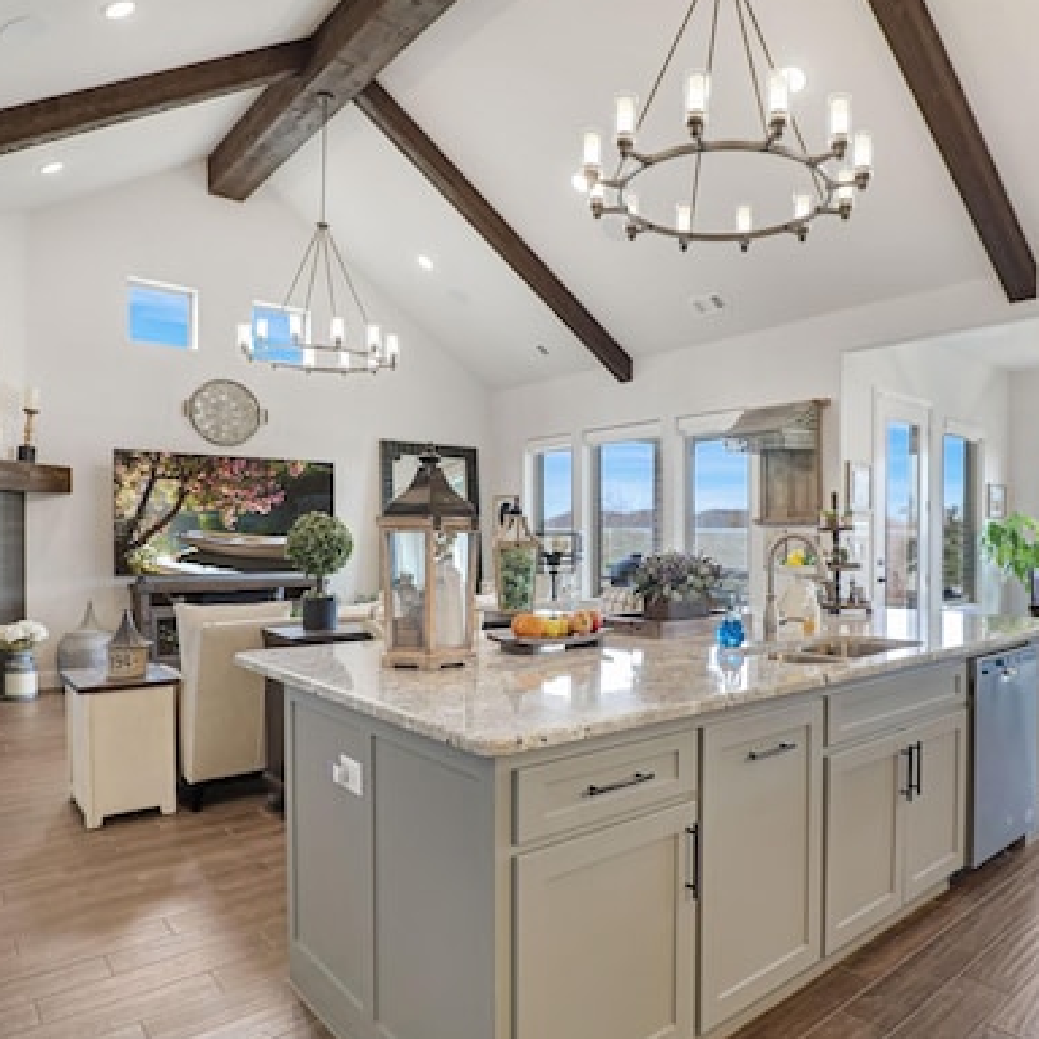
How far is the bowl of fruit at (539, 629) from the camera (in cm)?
270.9
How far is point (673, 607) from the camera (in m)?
3.191
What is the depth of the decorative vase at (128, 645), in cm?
389.3
